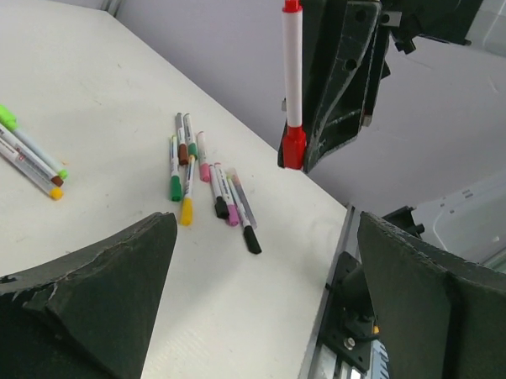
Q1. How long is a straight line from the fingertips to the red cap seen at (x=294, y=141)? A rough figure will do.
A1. 0.08 metres.

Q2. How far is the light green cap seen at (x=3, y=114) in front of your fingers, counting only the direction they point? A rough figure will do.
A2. 0.18 metres.

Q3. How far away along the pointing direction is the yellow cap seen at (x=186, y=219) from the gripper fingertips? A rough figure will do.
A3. 0.13 metres.

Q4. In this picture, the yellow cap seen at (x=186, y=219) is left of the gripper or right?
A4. Left.

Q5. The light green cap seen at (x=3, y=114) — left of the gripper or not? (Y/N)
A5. Y.

